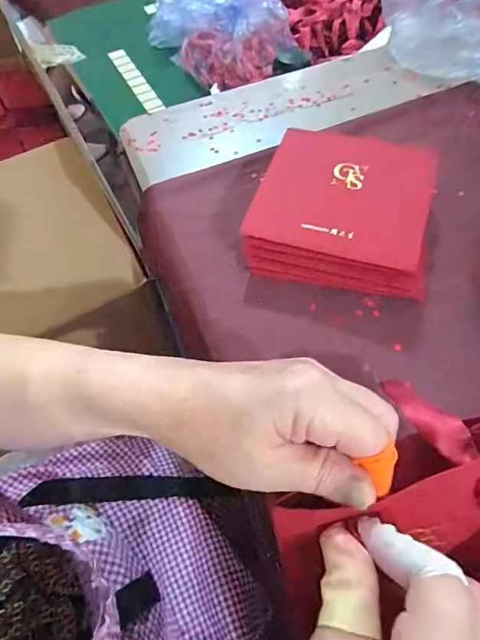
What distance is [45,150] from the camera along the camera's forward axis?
47.7 cm

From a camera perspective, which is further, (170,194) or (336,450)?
(170,194)

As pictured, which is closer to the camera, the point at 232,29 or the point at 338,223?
the point at 338,223

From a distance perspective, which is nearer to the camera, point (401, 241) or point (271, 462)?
point (271, 462)

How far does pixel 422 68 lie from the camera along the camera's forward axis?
511 mm

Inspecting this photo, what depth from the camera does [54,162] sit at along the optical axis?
0.48 m

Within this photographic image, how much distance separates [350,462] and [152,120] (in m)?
0.45

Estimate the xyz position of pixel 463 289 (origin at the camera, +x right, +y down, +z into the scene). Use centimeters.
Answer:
(18.3, -2.5, 36.1)

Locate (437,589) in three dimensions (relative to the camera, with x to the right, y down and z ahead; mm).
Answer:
(73, 100, 163)

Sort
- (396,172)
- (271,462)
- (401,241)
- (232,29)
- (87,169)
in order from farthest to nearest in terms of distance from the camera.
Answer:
(232,29), (87,169), (396,172), (401,241), (271,462)

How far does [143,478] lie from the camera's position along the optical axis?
0.46 meters

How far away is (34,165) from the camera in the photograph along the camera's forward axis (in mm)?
480

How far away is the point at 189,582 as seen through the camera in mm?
439

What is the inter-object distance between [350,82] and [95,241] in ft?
1.19

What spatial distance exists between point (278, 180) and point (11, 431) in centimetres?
28.4

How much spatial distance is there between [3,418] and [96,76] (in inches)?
42.36

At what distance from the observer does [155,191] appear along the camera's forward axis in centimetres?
44.5

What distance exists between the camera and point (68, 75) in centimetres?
108.9

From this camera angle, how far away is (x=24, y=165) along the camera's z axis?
47.7cm

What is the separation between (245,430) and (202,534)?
0.33 meters

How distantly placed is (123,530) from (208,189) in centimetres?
34.9

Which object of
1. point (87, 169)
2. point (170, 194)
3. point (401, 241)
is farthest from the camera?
point (87, 169)

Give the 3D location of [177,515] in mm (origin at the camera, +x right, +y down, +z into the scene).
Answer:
(-66, 207, 466)
